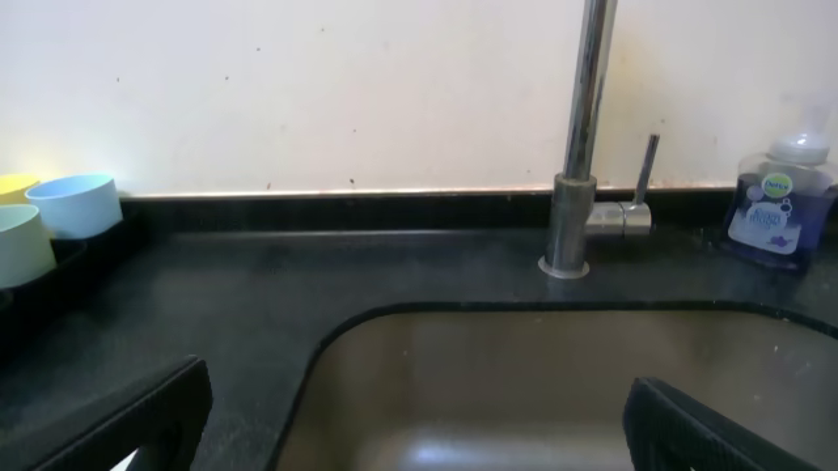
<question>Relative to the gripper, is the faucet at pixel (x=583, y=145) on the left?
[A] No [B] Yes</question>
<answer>[A]</answer>
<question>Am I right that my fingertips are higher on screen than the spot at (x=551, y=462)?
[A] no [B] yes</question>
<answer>[B]</answer>
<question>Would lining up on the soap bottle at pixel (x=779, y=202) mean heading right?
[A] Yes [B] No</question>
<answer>[A]</answer>
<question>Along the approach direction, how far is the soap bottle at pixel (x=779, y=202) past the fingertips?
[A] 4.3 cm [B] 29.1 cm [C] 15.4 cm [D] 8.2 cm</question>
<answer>[B]</answer>
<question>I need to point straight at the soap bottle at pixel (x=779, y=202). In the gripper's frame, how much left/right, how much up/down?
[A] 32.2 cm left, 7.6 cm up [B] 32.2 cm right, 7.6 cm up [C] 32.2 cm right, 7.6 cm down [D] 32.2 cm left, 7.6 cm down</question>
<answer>[C]</answer>
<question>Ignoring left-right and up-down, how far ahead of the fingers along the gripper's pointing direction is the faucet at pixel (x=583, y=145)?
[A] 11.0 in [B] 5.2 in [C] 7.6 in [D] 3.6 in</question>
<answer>[A]</answer>
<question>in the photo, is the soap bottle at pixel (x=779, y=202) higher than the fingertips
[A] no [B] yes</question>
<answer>[B]</answer>
